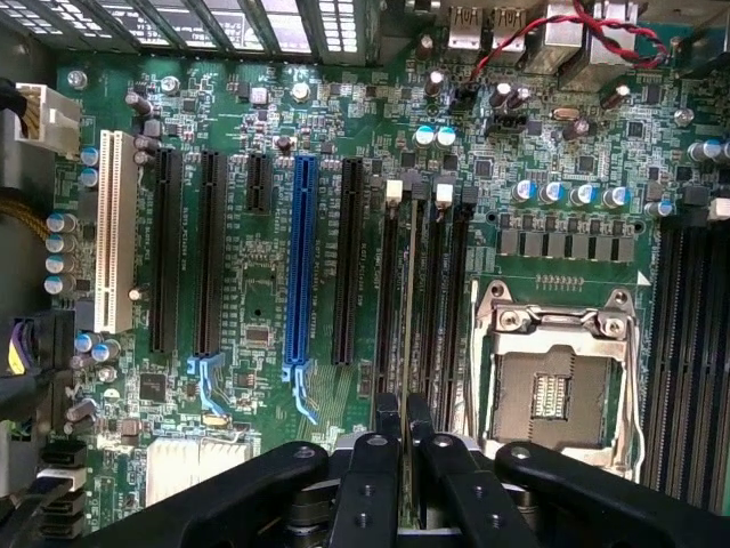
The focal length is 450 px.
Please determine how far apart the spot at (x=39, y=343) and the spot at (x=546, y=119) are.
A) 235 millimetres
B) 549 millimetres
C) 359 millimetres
A)
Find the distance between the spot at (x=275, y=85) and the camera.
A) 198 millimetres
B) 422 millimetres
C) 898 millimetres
A)
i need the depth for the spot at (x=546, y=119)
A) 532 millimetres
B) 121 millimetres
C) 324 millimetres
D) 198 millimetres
D)
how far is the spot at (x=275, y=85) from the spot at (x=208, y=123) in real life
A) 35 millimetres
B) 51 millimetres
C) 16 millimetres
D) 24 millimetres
A)
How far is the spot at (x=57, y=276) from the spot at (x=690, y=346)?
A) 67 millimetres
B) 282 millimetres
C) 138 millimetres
B)
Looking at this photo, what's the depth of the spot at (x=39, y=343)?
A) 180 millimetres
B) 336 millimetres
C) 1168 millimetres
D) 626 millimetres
A)
